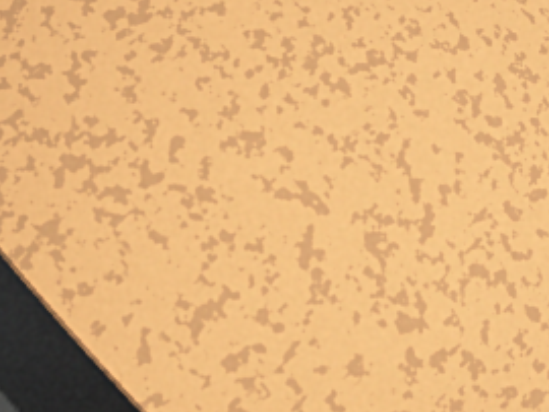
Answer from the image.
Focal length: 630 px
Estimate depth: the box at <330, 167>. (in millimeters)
103 millimeters
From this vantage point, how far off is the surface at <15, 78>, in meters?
0.099 meters
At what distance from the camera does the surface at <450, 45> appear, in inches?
4.4 inches
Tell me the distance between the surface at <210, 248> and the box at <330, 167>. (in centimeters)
2.4 centimeters
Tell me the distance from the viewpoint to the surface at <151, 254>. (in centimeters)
9.6 centimeters
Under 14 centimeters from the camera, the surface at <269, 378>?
yes
